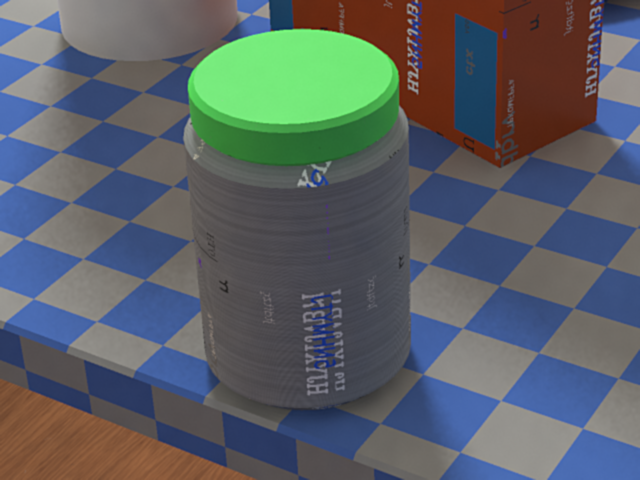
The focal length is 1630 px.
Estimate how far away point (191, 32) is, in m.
0.775
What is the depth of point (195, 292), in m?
0.617
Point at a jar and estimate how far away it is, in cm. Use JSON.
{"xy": [300, 217], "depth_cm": 50.5}
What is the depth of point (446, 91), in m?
0.690
